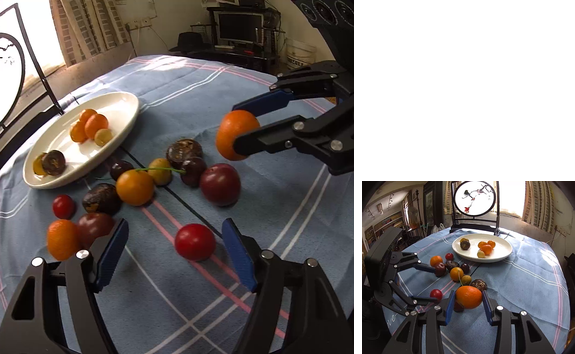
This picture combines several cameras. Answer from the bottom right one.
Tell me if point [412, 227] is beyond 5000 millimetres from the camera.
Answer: no
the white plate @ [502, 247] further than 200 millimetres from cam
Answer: yes
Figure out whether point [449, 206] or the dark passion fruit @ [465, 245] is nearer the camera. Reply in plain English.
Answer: Comparing the dark passion fruit @ [465, 245] with point [449, 206], the nearer to the camera is the dark passion fruit @ [465, 245].
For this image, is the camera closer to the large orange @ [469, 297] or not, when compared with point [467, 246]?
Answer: yes
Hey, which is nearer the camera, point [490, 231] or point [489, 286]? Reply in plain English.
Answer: In this photo, of point [490, 231] and point [489, 286], the one closer to the camera is point [489, 286].
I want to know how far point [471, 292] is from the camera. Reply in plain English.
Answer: The camera is separated from point [471, 292] by 112 millimetres.
